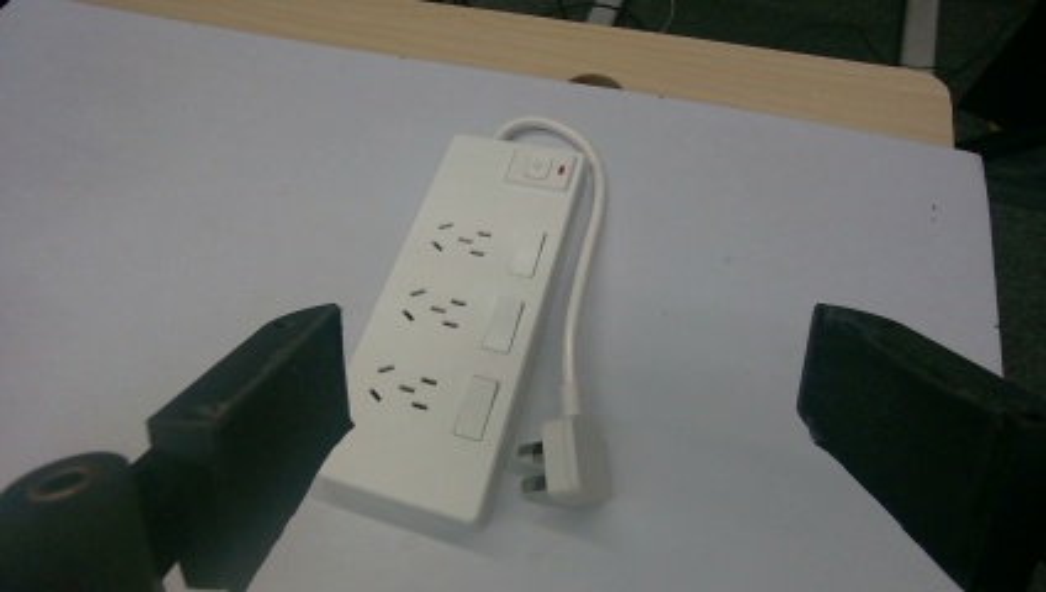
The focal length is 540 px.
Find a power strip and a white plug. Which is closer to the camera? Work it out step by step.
Power strip: pixel (462, 334), depth ~ 27.0 cm
White plug: pixel (568, 467), depth ~ 22.5 cm
Compare the depths: 22.5 < 27.0
Closer to the camera: white plug
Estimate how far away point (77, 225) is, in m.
0.359
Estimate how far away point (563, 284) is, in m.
0.305
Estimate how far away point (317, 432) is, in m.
0.083
